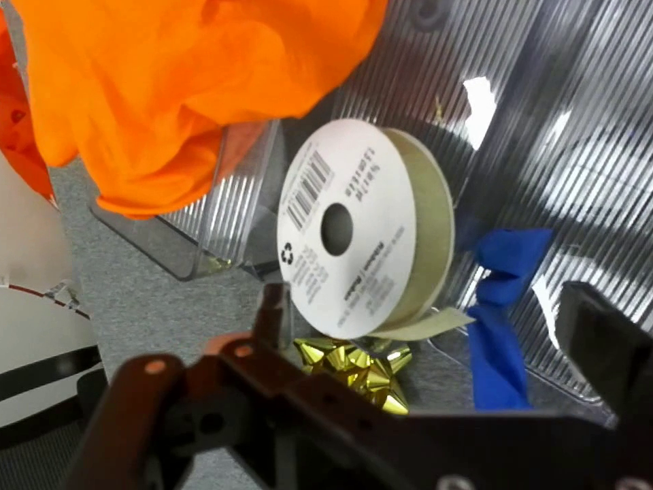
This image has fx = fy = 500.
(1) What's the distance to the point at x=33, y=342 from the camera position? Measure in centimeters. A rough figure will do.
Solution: The point at x=33, y=342 sits about 155 centimeters away.
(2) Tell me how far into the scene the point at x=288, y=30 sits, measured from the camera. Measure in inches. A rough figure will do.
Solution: The depth is 6 inches.
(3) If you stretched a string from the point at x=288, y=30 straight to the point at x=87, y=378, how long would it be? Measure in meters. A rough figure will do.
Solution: Estimated: 1.10 meters.
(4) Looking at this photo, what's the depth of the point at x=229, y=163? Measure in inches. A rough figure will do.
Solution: About 7 inches from the camera.
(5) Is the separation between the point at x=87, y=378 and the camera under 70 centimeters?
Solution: No.
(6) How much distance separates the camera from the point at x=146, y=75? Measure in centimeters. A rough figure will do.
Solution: The point at x=146, y=75 sits about 16 centimeters away.
